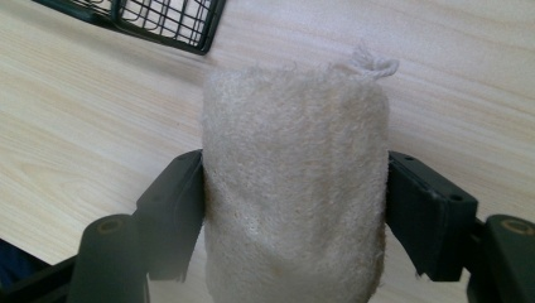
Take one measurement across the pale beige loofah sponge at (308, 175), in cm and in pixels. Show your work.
True size ~ 5.6 cm
Edge pixels: (205, 175), (386, 175)
Apparent size = 386 - 205 = 181 px
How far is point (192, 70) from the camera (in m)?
0.17
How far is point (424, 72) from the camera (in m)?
0.14
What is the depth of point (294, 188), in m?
0.07
